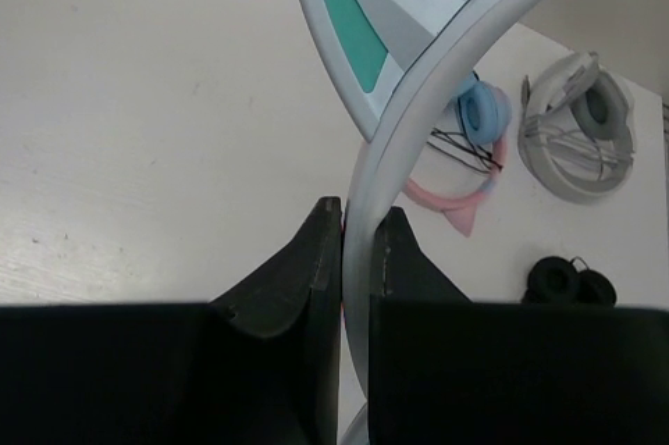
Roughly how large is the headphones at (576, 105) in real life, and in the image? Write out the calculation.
Real size: about 22.5 cm
Edges: (576, 53), (576, 202)
Apparent size = 202 - 53 = 149 px
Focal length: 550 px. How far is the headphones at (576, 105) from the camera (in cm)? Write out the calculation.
Distance from the camera = focal length * real size / apparent size = 550 * 22.5 / 149 = 83.1 cm
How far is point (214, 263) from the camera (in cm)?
58.6
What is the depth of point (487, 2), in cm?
11.6
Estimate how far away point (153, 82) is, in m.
0.617
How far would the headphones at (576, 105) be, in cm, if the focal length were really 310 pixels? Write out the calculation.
Distance from the camera = focal length * real size / apparent size = 310 * 22.5 / 149 = 46.8 cm
